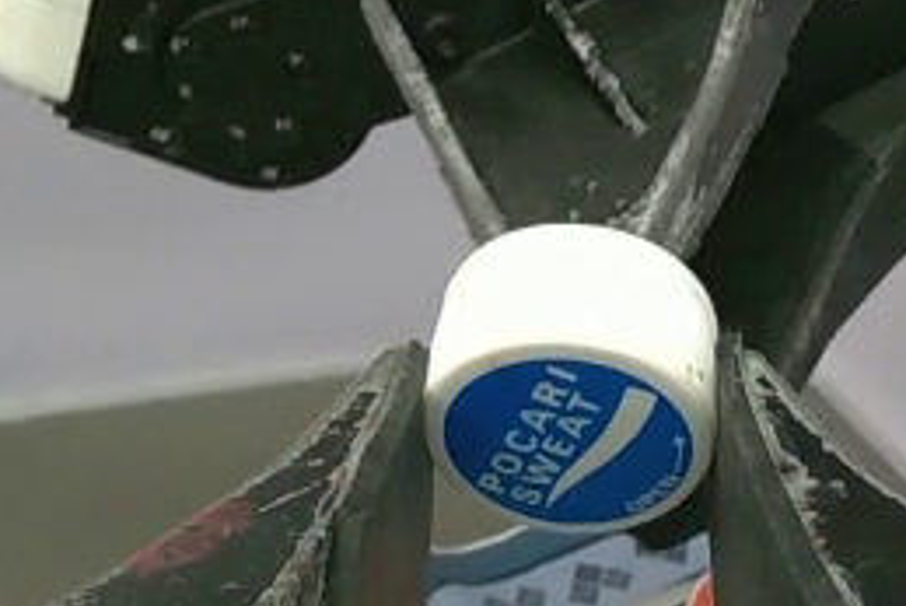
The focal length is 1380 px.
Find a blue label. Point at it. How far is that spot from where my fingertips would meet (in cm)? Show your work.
Where the fingertips would meet: at (577, 384), depth ≈ 14.9 cm
Blue label: at (561, 439), depth ≈ 13.3 cm
Ahead = object depth − fingertip depth = 13.3 − 14.9 = -1.6 cm
Right of the fingertips ≈ -0.1 cm
Down from the fingertips ≈ 0.3 cm
Total distance = √(ahead² + right² + down²) = √((-1.6)² + (-0.1)² + 0.3²) = 1.6 cm
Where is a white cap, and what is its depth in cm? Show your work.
Location: (568, 362)
Edge pixels: (570, 225), (570, 530)
Size in pixels = 530 − 225 = 305 px
True size ≈ 3.1 cm
Distance from the camera = focal length × true size ÷ size in pixels = 1380 × 3.1 ÷ 305 = 14.0 cm
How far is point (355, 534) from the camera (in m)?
0.098
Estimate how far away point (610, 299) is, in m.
0.132
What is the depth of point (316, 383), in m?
0.856
